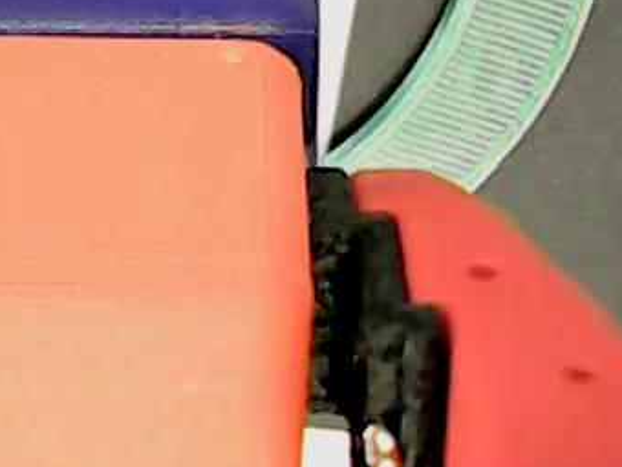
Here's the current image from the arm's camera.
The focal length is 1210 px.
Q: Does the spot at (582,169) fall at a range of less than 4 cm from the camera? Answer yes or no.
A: no
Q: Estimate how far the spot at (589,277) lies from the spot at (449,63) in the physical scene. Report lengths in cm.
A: 2.0 cm
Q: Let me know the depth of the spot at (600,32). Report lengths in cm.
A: 7.9 cm
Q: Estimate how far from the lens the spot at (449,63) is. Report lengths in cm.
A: 7.9 cm
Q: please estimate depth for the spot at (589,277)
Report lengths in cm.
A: 8.7 cm
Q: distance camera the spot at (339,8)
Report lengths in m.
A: 0.078 m
